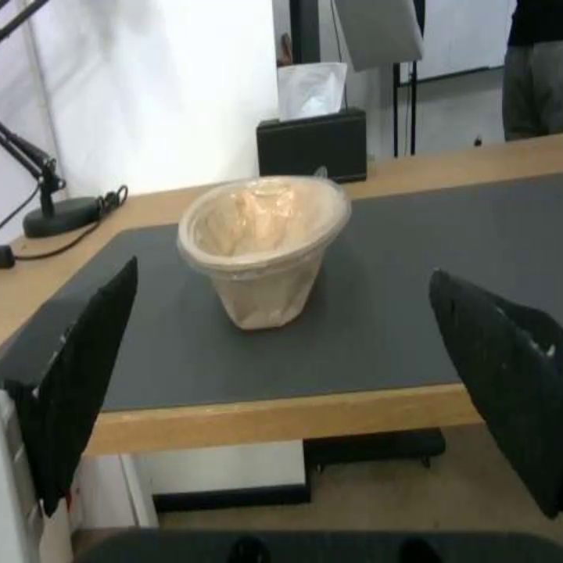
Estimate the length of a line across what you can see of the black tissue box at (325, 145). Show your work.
True span ≈ 19.1 cm
Opposite edges: (257, 147), (365, 144)
Span in the image = √((365 − 257)² + (147 − 144)²) = 108 px
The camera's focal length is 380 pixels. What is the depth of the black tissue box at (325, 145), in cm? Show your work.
Distance = focal length × true span / span in the image = 380 × 19.1 / 108 = 67.2 cm
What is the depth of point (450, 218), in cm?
48.3
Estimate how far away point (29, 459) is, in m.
0.078
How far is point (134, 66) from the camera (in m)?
0.814
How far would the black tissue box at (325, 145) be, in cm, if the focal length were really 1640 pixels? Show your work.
Distance = focal length × true span / span in the image = 1640 × 19.1 / 108 = 290.0 cm
